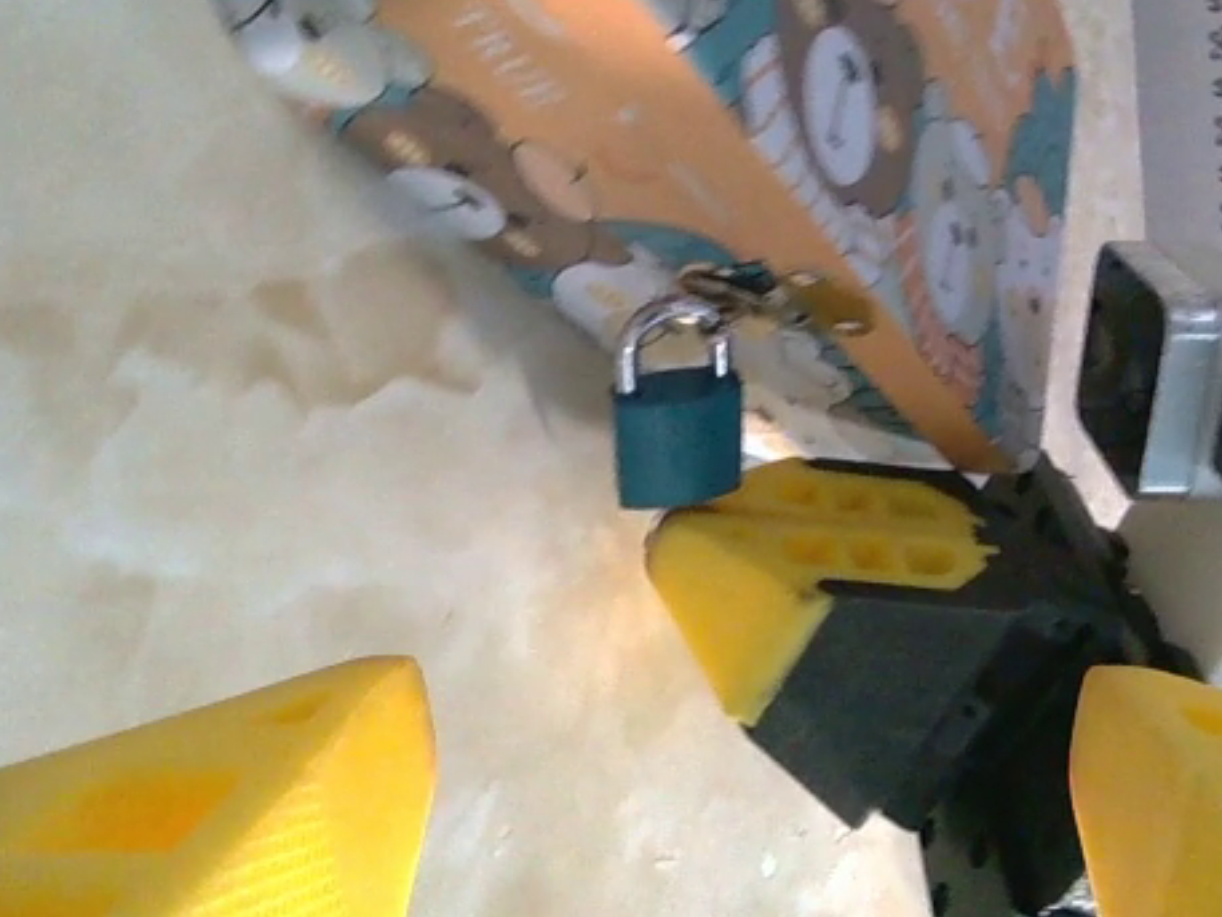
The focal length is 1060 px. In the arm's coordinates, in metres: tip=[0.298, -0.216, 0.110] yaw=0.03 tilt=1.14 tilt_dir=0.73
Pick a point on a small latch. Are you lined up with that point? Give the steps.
Small latch: pixel (776, 298)
Spot straight below the gripper: (153, 640)
Gap right in the image ≈ 0.071 m
Gap up in the image ≈ 0.055 m
Image right, in the arm's axes = (cos(yaw), sin(yaw)) = (cos(0.03), sin(0.03)) = (1.000, 0.030)
Image up, in the arm's axes = (-sin(yaw), cos(yaw)) = (-0.030, 1.000)
Move = gap right × image right + gap up × image up = 0.071 × (1.000, 0.030) + 0.055 × (-0.030, 1.000) = (0.069, 0.057) m
New position = tip + move = (0.298, -0.216) + (0.069, 0.057) = (0.367, -0.159) m
Length of the move = √(0.069² + 0.057²) = 0.089 m
Lined up (within 0.02 m)? 0.089 ≥ 0.02, so no
